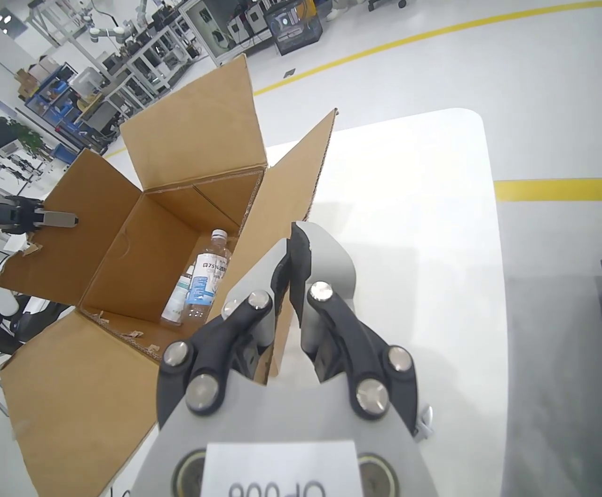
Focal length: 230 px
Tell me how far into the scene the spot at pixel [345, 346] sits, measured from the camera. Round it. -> Approximately 7 cm.
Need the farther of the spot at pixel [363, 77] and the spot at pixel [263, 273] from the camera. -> The spot at pixel [363, 77] sits farther back.
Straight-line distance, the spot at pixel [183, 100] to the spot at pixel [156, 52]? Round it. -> That's roughly 534 cm.
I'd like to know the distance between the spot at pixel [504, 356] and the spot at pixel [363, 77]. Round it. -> Approximately 195 cm.
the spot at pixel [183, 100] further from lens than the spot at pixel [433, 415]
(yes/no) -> yes
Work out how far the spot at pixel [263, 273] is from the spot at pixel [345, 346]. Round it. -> Best guess: 5 cm.
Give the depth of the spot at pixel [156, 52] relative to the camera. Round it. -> Close to 383 cm.
